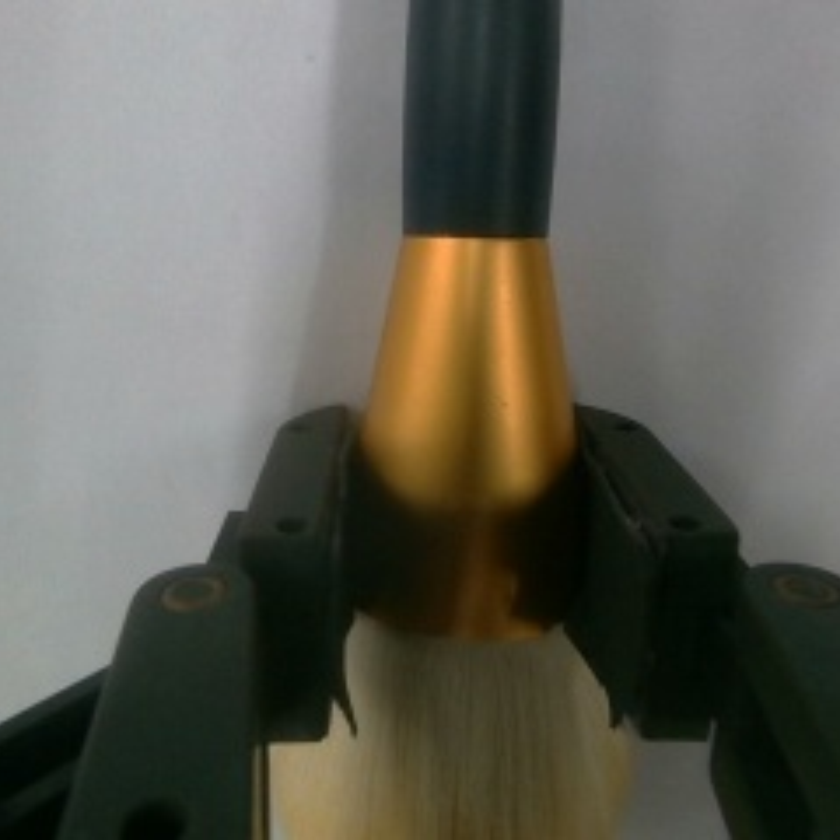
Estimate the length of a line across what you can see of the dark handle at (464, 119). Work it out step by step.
Actual size: about 1.5 cm
Opposite edges: (404, 119), (554, 119)
Apparent size = 554 - 404 = 150 px
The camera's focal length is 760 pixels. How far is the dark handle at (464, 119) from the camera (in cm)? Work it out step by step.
Distance = focal length * actual size / apparent size = 760 * 1.5 / 150 = 7.6 cm
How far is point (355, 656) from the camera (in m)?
0.08
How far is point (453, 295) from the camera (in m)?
0.08
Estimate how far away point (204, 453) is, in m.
0.11
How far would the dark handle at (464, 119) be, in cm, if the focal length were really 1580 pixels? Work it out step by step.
Distance = focal length * actual size / apparent size = 1580 * 1.5 / 150 = 15.8 cm
